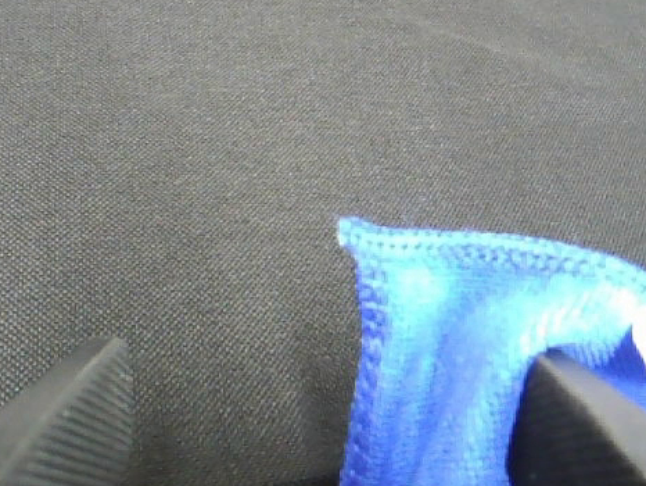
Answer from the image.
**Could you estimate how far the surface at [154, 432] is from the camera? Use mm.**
The distance between the lens and the surface at [154, 432] is 217 millimetres.

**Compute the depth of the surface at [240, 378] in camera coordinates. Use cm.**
In this image, the depth of the surface at [240, 378] is roughly 23.3 centimetres.

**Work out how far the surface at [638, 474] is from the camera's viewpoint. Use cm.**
The z-distance from the camera to the surface at [638, 474] is 7.9 centimetres.

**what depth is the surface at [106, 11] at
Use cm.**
The camera sees the surface at [106, 11] at a depth of 31.9 centimetres.

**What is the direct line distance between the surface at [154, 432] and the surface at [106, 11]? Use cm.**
The distance from the surface at [154, 432] to the surface at [106, 11] is 20.3 centimetres.

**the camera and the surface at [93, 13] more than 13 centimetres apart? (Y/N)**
Y

